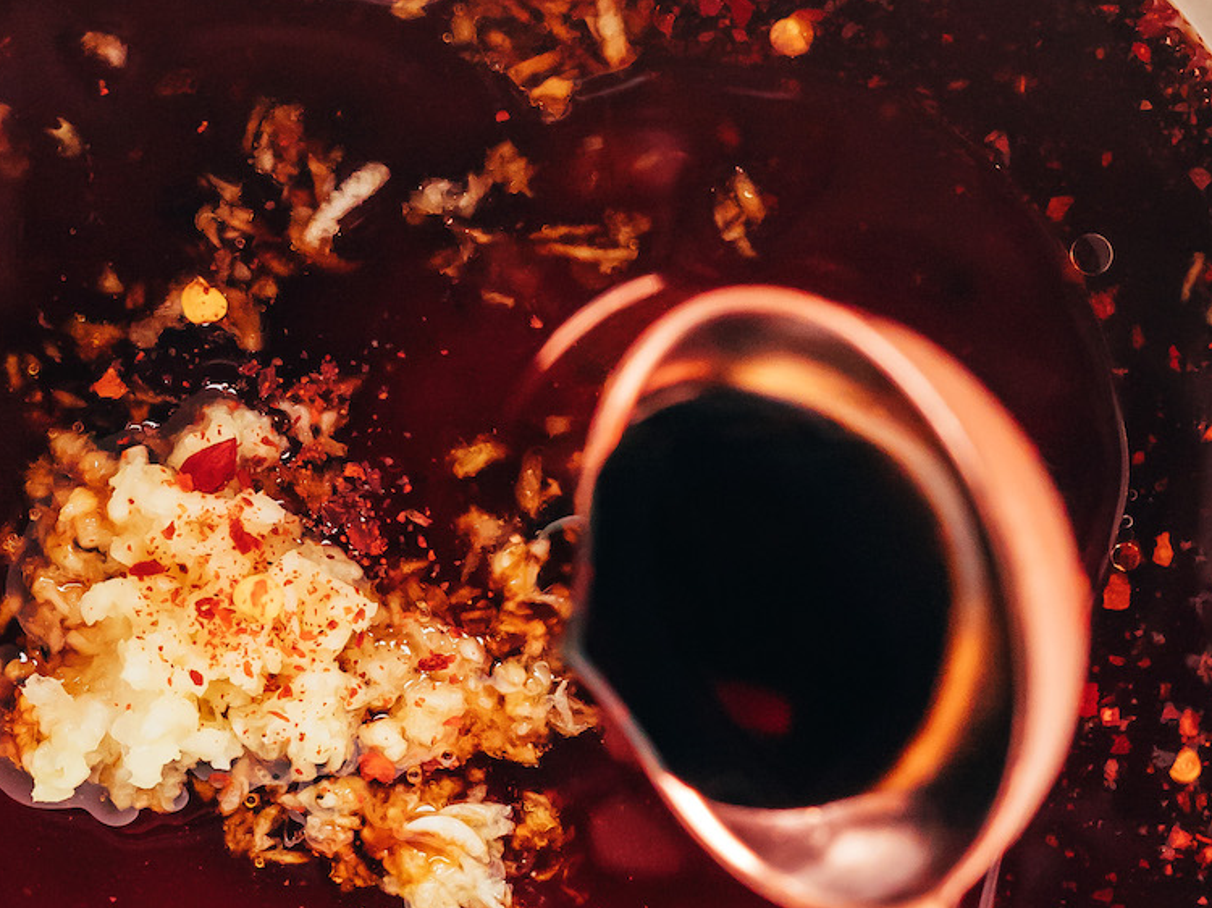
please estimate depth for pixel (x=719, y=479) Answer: 25.4 cm.
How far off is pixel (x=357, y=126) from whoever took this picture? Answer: 27.1 cm.
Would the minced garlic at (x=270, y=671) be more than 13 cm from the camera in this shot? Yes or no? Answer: Yes.
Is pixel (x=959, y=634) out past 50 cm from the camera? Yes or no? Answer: No.
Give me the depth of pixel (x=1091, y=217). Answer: 27.1 cm.
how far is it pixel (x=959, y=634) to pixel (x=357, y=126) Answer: 7.4 cm.
